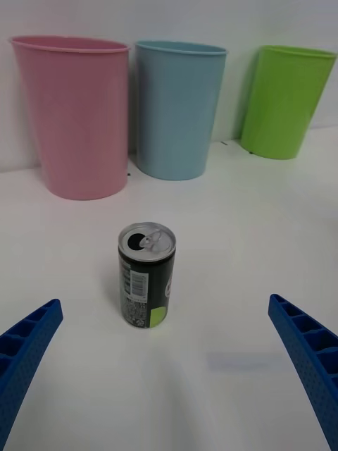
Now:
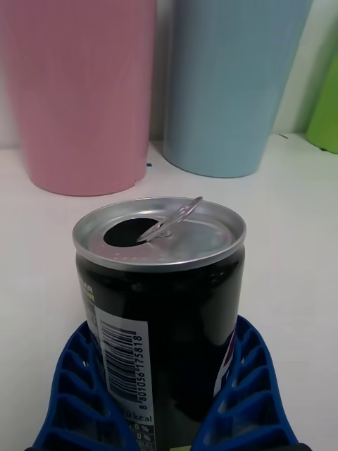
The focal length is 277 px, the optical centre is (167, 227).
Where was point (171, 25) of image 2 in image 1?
[136, 84]
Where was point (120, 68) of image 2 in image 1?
[109, 123]
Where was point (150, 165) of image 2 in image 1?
[129, 174]
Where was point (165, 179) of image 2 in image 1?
[140, 184]
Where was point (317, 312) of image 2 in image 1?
[226, 252]
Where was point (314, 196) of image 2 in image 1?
[237, 189]
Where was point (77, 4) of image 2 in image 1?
[86, 96]
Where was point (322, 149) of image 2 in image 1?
[250, 153]
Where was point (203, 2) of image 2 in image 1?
[155, 77]
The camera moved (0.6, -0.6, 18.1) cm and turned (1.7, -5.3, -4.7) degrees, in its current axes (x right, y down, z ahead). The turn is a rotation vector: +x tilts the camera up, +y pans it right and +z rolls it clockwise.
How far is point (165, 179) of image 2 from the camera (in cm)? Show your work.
In image 1: (140, 184)
Lens distortion: small
With the camera's turn undone = (140, 184) rotated by (-1.7, 5.3, 4.7) degrees = (169, 192)
Parallax in y = 192 - 179 = 13 px
Pixels from centre = 192 - 227 = -35 px
Depth = (focal length × move down - pixels from centre × move ahead) / parallax = (277 × (-0.6) - (-35) × 18.1) / 13 = (-166.2 - (-633.5)) / 13 = 467.3 / 13 = 35.9 cm
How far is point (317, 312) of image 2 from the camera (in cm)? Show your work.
In image 1: (226, 252)
Lens distortion: small
With the camera's turn undone = (226, 252) rotated by (-1.7, 5.3, 4.7) degrees = (251, 267)
Parallax in x = 251 - 317 = -66 px
Pixels from centre = 251 - 167 = 84 px
Depth = (focal length × move right - pixels from centre × move ahead) / parallax = (277 × 0.6 - 84 × 18.1) / (-66) = (166.2 - 1520.4) / (-66) = -1354.2 / (-66) = 20.5 cm
